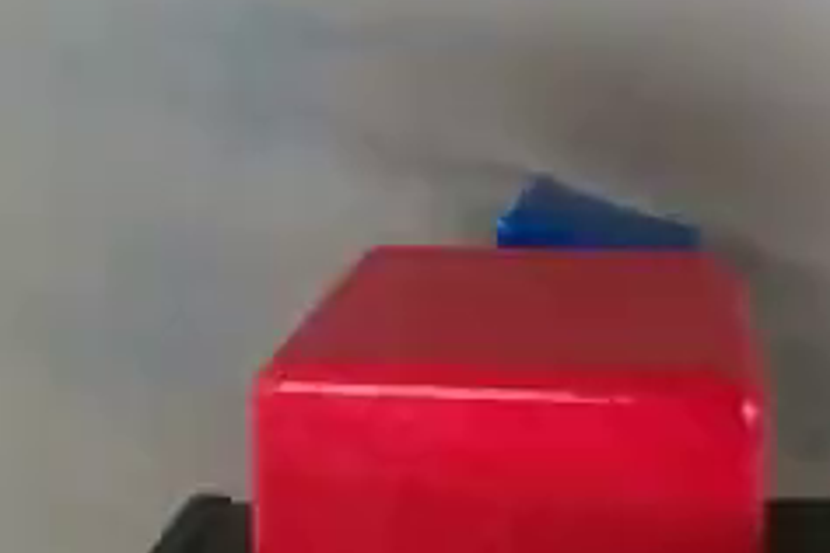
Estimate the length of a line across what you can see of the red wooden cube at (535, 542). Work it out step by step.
Actual size ≈ 4.4 cm
Edge pixels: (257, 537), (761, 547)
Apparent size = √((761 - 257)² + (547 - 537)²) = 504 px
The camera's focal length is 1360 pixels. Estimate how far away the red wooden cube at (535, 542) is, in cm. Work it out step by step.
Depth = focal length × actual size / apparent size = 1360 × 4.4 / 504 = 11.9 cm
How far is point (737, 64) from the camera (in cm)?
22.9
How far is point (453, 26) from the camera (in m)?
0.231
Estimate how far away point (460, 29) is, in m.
0.231
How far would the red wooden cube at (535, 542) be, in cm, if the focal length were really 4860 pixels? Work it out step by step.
Depth = focal length × actual size / apparent size = 4860 × 4.4 / 504 = 42.4 cm
